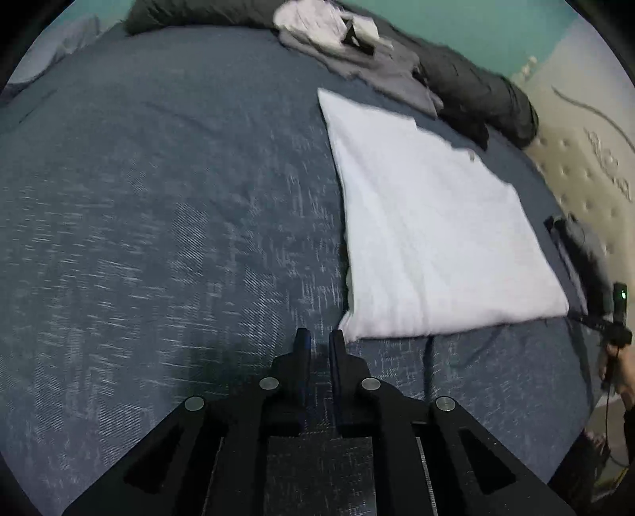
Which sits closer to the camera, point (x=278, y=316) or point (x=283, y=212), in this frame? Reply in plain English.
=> Of point (x=278, y=316) and point (x=283, y=212), the lower depth value goes to point (x=278, y=316).
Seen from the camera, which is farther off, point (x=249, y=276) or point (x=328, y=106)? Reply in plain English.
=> Comparing point (x=249, y=276) with point (x=328, y=106), the object at greater depth is point (x=328, y=106).
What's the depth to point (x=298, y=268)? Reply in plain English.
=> Point (x=298, y=268) sits 16.0 cm from the camera.
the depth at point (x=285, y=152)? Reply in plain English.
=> Point (x=285, y=152) lies at roughly 20.2 cm from the camera.
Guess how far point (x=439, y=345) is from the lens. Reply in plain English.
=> Along the camera's viewing axis, point (x=439, y=345) is 18.1 cm out.
